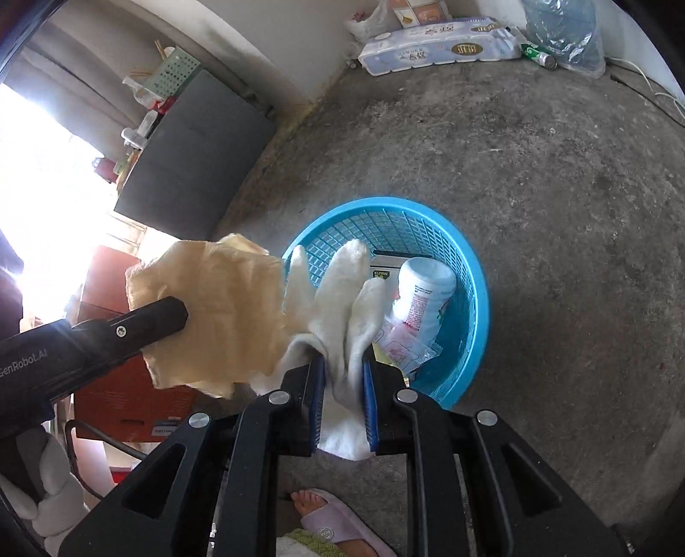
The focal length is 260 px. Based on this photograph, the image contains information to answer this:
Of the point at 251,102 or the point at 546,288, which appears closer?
the point at 546,288

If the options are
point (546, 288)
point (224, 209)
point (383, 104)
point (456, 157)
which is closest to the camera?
point (546, 288)

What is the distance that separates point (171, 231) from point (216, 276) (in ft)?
2.735

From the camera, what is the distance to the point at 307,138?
75.2 cm

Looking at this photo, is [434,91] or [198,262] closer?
[198,262]

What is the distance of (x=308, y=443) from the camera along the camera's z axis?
6.3 cm

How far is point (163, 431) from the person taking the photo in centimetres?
64.3

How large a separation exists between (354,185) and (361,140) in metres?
0.152

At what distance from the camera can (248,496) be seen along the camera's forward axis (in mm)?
40

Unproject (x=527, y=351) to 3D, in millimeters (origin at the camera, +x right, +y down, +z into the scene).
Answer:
(280, 101, 315)

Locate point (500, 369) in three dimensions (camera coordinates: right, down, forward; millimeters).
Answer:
(241, 129, 330)

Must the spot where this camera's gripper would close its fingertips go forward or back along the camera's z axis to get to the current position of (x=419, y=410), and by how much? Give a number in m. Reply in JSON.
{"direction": "back", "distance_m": 0.061}

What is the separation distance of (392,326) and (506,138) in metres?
0.472

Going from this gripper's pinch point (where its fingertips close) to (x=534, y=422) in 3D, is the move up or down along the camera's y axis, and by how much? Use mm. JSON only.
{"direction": "down", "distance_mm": 170}

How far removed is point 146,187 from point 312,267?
72.2 cm

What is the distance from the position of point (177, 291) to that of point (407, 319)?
218 millimetres

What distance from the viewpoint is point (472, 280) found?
0.196 meters

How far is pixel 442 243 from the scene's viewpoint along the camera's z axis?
24.6 centimetres

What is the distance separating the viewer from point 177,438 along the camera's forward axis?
0.054 metres

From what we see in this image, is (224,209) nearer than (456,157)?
No

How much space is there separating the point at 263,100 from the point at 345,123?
494 millimetres

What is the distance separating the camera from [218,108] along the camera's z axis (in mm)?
675

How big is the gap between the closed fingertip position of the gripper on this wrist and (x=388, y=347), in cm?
15.6

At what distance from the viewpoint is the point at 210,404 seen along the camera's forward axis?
664 millimetres

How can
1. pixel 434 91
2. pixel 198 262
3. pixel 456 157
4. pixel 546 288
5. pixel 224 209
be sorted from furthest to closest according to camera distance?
pixel 224 209 > pixel 434 91 > pixel 456 157 > pixel 546 288 > pixel 198 262

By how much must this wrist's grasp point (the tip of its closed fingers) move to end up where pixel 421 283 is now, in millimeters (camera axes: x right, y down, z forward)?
(80, -37, 125)

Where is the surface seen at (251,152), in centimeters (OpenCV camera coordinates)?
(-33.0, -48.7, 84.7)
